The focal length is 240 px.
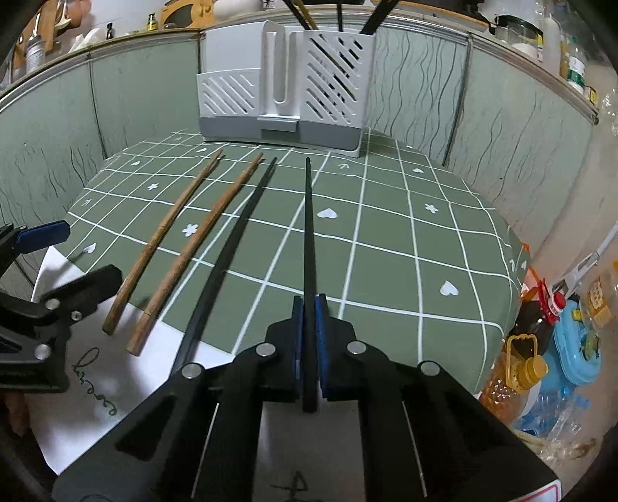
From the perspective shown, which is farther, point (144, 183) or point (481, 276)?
point (144, 183)

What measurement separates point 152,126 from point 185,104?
0.559ft

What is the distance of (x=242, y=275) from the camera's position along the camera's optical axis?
0.14 metres

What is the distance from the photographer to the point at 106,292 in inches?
3.62

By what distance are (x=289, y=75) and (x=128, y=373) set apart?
0.32 meters

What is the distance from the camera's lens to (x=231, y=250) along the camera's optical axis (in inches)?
6.14

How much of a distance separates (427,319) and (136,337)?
17.0 cm

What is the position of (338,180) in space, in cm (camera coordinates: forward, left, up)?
(23.4, -3.3, 6.8)

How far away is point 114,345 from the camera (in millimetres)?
96

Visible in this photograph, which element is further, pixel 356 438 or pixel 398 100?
pixel 398 100

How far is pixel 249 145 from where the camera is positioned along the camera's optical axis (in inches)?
11.94

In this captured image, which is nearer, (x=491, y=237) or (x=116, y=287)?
(x=116, y=287)

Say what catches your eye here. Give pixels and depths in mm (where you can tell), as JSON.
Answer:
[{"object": "black chopstick", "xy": [227, 250], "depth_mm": 156}, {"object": "white utensil holder", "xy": [286, 85], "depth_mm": 246}, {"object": "blue container", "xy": [572, 348]}]

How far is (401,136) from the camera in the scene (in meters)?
0.56

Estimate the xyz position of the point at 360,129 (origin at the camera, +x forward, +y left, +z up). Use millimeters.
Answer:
(262, -66, 144)

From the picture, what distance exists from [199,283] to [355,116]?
0.25 meters

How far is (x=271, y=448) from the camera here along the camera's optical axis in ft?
0.24

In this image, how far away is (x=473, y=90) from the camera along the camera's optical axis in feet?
1.21
